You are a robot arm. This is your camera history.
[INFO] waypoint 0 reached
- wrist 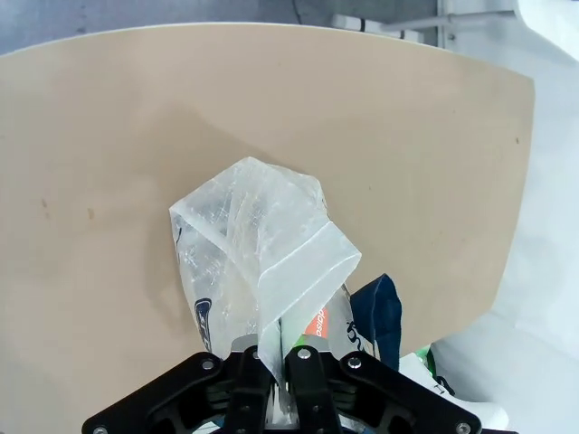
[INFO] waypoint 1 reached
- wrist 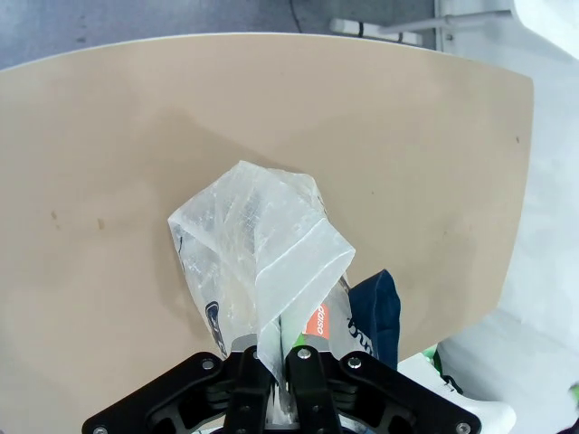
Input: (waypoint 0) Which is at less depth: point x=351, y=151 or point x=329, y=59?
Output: Point x=329, y=59.
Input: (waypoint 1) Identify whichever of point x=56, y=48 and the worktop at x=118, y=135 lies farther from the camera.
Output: Point x=56, y=48.
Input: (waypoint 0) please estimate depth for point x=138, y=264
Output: 0.348 m.
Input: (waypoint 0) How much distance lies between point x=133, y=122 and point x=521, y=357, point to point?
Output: 1.735 m.
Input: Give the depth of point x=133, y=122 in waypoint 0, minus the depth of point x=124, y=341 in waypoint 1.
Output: -0.074 m.
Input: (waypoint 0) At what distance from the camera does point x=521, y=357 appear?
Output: 1.182 m.
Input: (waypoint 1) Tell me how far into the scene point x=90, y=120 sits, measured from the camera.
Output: 0.282 m.
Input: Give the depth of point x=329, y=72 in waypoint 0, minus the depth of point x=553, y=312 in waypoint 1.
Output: -0.685 m.
